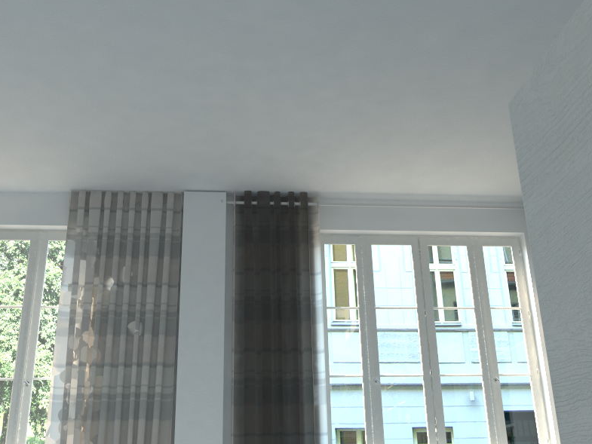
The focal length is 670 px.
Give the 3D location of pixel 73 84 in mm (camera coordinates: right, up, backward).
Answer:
(-1461, 906, -4424)

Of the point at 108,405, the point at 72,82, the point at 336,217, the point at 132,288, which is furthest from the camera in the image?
the point at 336,217

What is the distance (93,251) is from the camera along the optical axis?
5.71 m

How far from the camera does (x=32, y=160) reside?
17.7 feet

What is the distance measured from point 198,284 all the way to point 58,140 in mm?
1608

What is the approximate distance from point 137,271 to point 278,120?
1.90 metres

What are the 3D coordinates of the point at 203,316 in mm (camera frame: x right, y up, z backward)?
(-774, -793, -5559)

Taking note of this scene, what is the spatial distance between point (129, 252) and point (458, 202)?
3.06m

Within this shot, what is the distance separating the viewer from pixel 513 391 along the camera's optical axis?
581 cm

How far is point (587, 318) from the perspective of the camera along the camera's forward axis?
0.46 m

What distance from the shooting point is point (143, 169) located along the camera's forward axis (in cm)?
560

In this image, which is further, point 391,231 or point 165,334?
point 391,231

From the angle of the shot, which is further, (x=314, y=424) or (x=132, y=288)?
(x=132, y=288)

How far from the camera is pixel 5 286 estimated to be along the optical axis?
5712 mm

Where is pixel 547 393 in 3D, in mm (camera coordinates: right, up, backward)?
(2178, -1491, -5755)

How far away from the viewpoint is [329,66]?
4.31 metres

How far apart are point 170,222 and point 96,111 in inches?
56.0

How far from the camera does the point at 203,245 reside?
580 centimetres

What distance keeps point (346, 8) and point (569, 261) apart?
11.6ft

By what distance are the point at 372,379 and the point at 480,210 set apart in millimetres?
1920

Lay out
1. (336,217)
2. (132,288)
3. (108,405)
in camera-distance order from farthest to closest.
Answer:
(336,217), (132,288), (108,405)

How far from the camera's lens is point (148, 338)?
5459 mm

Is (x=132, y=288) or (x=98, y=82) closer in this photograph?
(x=98, y=82)
